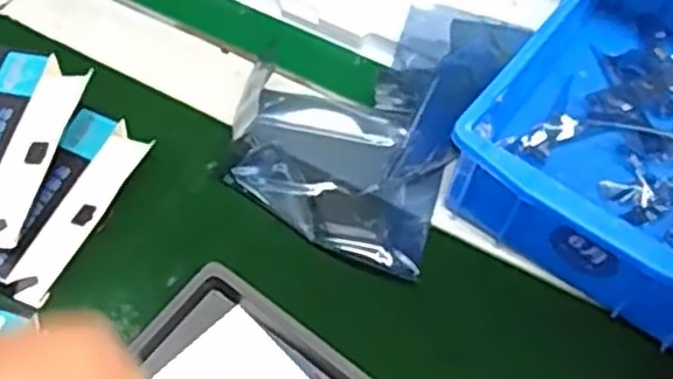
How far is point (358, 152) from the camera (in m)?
0.382
